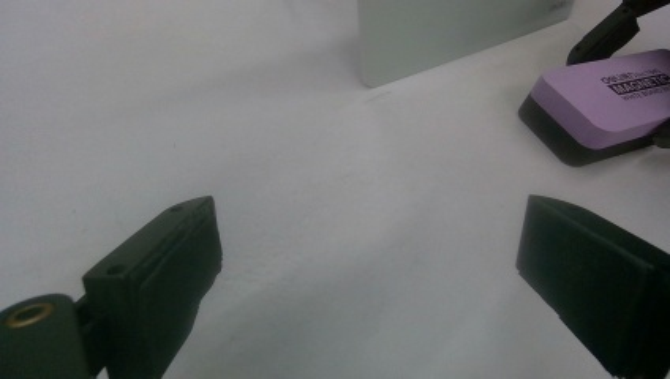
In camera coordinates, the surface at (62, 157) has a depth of 0.158 m.
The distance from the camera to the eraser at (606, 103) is 0.175 m.
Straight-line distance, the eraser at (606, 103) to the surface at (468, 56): 0.093 m.
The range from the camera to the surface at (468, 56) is 0.240 m.
